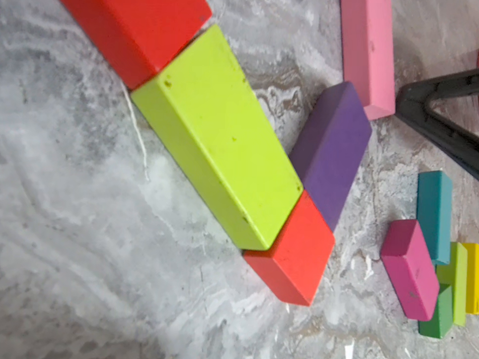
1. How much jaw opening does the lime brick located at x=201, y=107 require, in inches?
Around 1.2 inches.
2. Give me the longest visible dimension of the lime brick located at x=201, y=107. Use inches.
Around 2.3 inches.
